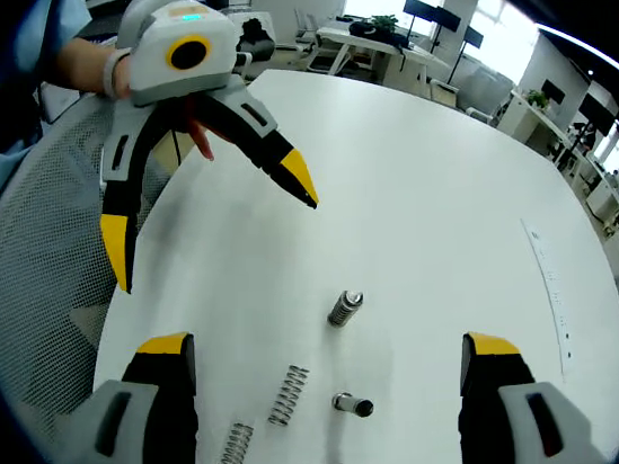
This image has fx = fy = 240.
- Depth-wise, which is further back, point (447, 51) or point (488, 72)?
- point (447, 51)
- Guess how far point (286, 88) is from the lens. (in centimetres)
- around 47.4cm
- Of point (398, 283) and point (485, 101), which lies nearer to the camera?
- point (398, 283)
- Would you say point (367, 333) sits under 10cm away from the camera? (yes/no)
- no
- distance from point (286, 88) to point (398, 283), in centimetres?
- around 47.7cm
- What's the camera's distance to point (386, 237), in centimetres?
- around 25.6cm
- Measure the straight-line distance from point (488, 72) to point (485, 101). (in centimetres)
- around 46.0cm
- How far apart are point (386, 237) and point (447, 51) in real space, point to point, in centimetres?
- around 464.6cm
